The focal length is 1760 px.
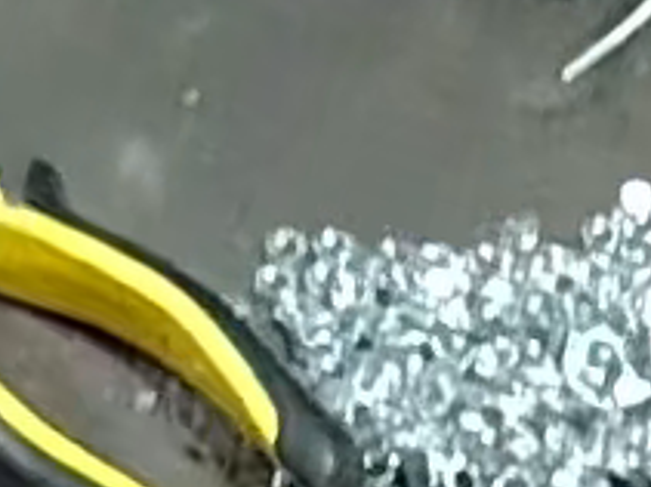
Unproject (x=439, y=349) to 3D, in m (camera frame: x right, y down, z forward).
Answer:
(0.020, 0.018, 0.302)

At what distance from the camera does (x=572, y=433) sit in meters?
0.29

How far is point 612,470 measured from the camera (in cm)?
28.3

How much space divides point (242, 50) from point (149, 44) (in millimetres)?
20

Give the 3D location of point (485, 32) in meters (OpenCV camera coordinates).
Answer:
(0.033, -0.044, 0.364)

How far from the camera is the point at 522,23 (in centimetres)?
36.4

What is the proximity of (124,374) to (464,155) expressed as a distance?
3.12 inches

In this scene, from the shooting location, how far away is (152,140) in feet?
1.16

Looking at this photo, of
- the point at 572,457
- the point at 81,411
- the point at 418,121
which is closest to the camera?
the point at 572,457

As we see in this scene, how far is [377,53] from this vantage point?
0.37 metres

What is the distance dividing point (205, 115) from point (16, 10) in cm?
5.5

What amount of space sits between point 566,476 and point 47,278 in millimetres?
98

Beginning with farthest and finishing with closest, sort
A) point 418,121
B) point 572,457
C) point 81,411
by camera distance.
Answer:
point 418,121
point 81,411
point 572,457

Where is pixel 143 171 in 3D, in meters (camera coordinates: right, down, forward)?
(-0.036, -0.014, 0.346)

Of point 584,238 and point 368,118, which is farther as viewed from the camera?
point 368,118

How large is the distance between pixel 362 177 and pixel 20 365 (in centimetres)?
7.4

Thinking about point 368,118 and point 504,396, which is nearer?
point 504,396

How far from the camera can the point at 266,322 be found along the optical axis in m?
0.32

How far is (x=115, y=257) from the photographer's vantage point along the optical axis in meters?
0.31

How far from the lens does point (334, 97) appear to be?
14.05 inches

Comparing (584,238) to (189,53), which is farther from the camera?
(189,53)

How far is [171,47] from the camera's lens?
0.37m

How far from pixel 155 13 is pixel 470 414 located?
131 millimetres
